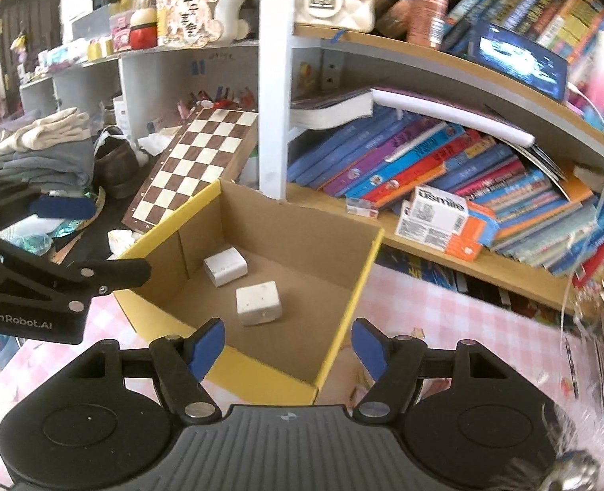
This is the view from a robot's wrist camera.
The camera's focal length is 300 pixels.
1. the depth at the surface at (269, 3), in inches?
Looks like 11.1 inches.
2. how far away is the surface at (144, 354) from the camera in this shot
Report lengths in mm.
Maybe 78 millimeters.
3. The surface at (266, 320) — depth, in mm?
It's about 358 millimeters away.
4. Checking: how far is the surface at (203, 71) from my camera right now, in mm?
Around 674 millimeters.
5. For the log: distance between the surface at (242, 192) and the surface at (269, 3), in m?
That's roughly 0.265 meters.
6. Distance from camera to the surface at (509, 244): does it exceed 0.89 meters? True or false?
False
